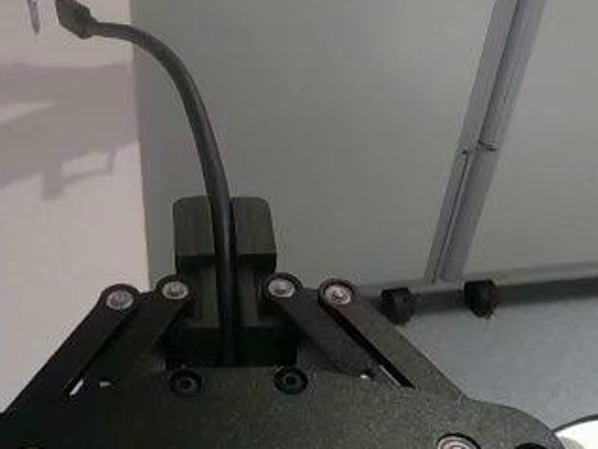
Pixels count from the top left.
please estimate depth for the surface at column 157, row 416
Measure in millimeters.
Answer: about 114 mm
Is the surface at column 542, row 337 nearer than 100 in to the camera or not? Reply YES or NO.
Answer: YES
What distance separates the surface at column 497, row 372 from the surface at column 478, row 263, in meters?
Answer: about 0.159 m
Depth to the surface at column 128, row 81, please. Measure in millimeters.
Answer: about 503 mm
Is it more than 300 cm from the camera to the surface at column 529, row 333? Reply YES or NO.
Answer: NO
